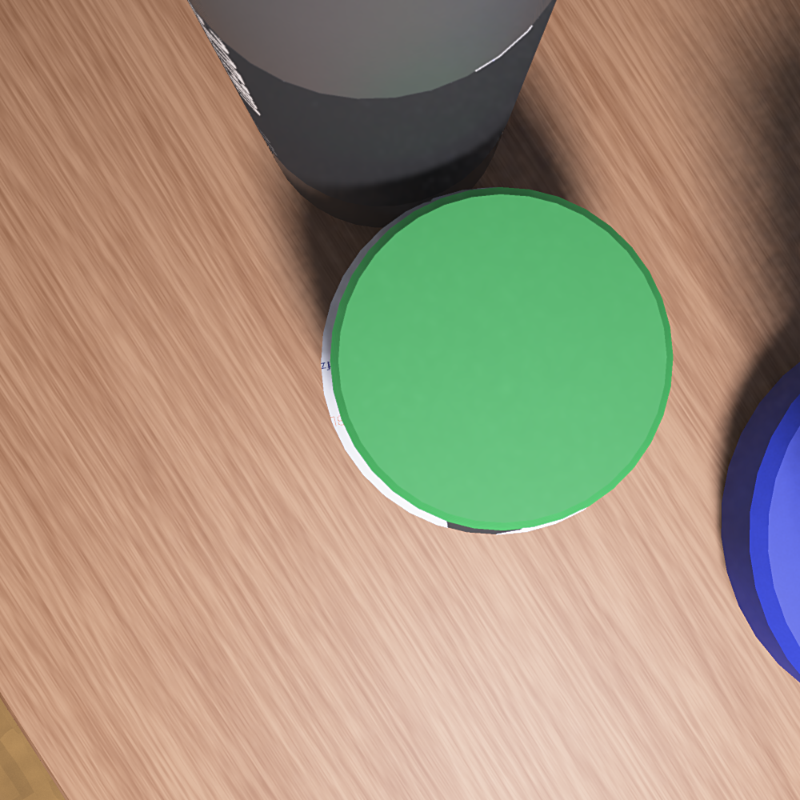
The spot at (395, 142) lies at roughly 0.22 m from the camera.
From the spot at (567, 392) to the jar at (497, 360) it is 0.02 m.
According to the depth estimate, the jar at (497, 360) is 0.24 m from the camera.
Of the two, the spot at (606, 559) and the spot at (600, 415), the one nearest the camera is the spot at (600, 415).
